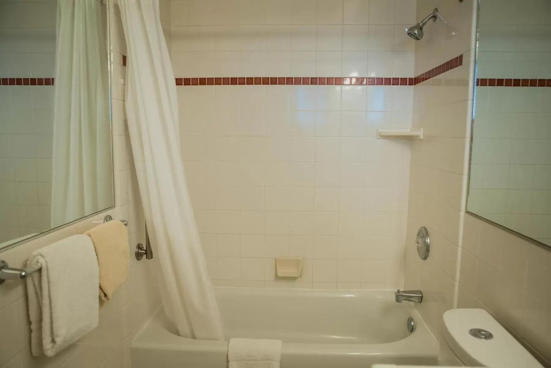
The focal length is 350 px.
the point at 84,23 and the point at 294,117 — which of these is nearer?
the point at 84,23

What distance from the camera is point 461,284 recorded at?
156 cm

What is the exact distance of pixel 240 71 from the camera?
87.4 inches

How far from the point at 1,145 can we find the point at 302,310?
183 centimetres

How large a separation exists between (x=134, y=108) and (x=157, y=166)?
11.3 inches

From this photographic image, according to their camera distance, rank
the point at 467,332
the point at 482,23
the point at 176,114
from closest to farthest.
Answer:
1. the point at 467,332
2. the point at 482,23
3. the point at 176,114

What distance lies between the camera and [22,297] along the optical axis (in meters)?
1.07

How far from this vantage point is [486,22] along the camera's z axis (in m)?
1.43

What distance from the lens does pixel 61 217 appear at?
52.4 inches

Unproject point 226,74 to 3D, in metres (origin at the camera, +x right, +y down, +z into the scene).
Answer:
(-0.31, -0.69, 2.23)

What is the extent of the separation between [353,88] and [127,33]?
1.31m

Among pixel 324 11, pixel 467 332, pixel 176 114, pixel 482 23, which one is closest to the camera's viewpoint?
pixel 467 332

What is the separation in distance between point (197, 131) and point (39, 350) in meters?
1.46

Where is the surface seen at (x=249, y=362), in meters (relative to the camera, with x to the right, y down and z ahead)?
(-0.12, 0.85, 1.67)

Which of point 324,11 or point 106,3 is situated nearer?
point 106,3

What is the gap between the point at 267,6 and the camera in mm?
2176

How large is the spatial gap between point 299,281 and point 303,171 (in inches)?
29.1

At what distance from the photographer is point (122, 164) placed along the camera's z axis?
1.68 m

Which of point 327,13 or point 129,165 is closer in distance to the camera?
point 129,165

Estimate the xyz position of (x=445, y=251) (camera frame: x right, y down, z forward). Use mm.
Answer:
(825, 327, 1712)

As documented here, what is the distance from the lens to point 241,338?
174 cm

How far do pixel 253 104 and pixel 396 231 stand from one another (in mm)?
1238

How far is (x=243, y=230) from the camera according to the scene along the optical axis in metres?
2.34
